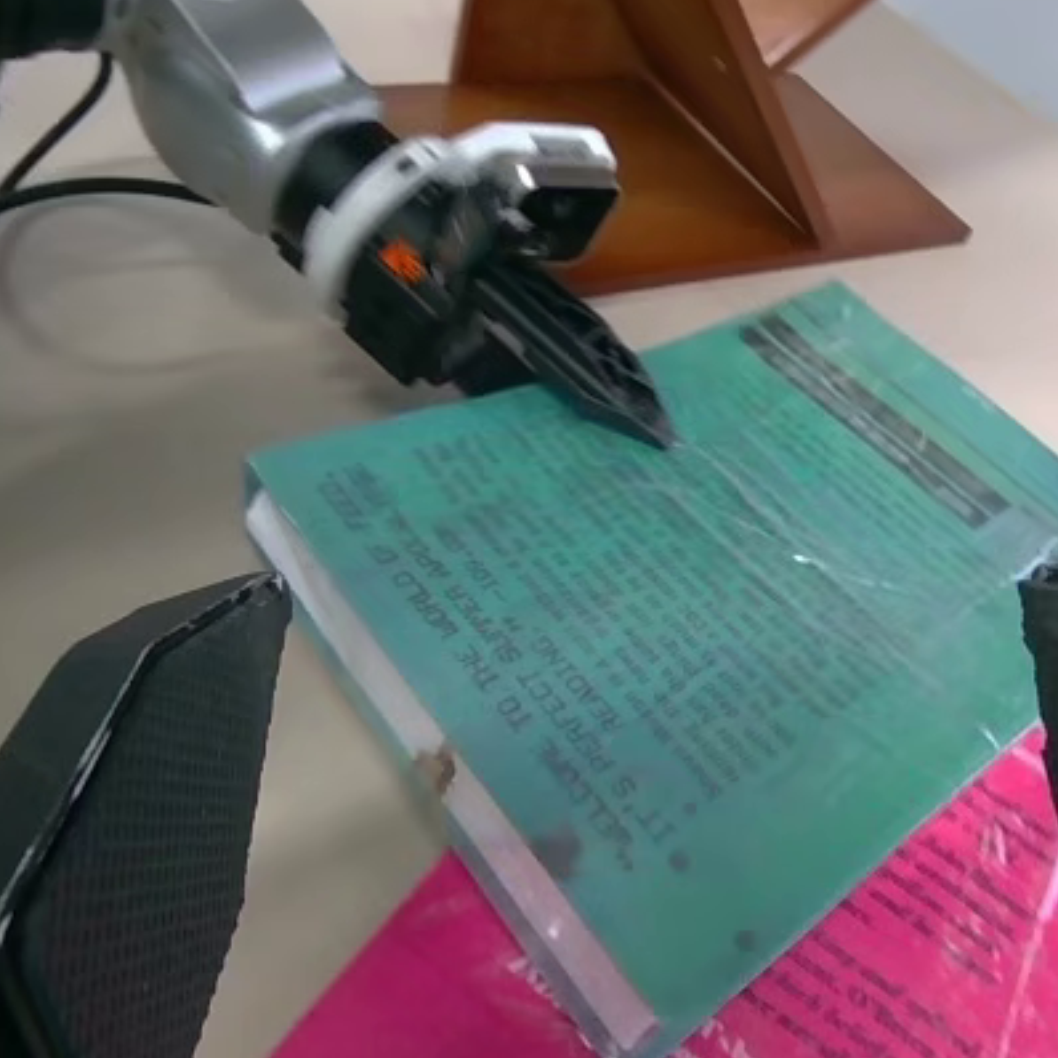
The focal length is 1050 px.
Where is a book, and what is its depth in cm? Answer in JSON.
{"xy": [684, 679], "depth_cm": 25.3}
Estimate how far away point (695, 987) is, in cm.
20.0
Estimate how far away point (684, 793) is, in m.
0.229
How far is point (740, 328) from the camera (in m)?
0.370
